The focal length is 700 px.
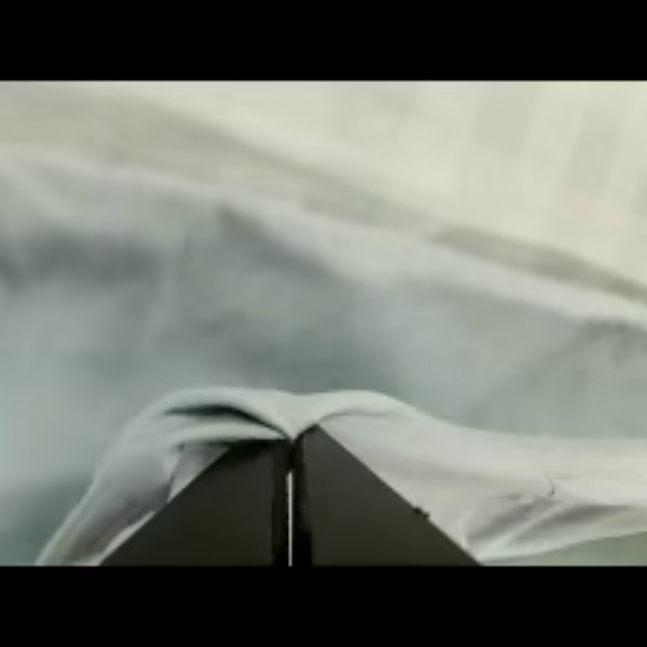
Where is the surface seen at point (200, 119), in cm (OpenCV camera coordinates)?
(-3.3, -7.1, 22.8)

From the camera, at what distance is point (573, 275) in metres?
0.37

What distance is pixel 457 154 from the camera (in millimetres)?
300

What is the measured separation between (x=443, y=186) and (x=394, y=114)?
0.04 metres

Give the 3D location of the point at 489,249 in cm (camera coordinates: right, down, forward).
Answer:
(8.9, -4.0, 32.8)

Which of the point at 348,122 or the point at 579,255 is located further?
the point at 579,255

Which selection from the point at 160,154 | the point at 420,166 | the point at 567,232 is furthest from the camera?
the point at 567,232

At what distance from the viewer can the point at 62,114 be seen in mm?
203

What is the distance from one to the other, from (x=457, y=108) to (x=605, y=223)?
0.14m

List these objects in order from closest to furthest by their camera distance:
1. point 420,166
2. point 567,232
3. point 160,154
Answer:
point 160,154 → point 420,166 → point 567,232

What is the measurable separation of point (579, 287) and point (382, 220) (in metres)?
0.15

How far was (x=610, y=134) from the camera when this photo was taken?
1.184 ft

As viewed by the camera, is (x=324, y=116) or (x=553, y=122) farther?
(x=553, y=122)

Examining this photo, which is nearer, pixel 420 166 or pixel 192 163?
pixel 192 163

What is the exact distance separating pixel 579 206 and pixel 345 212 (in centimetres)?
15.7

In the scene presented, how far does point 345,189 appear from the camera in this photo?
0.27 meters

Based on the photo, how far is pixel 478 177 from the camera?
31.1 cm

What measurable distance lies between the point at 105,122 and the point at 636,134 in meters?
0.29

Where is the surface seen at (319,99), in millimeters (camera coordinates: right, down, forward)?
(6, -85, 252)

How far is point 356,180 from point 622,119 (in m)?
0.18

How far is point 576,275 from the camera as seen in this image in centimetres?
37.5

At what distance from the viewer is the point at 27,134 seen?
0.654ft

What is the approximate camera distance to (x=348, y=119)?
26.1cm
